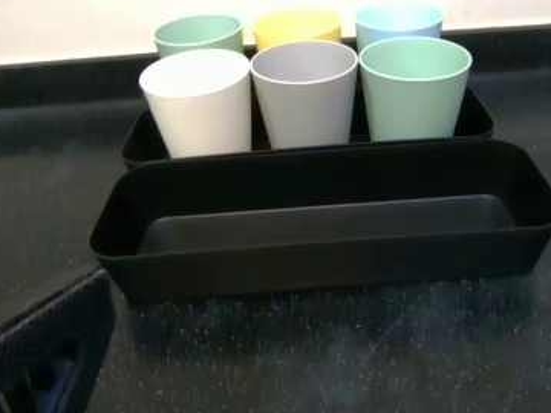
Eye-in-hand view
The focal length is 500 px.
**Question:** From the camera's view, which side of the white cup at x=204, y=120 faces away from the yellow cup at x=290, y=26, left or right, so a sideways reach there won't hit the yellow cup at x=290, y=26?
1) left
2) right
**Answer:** 1

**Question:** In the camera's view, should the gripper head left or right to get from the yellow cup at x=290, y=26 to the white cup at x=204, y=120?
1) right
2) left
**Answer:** 2

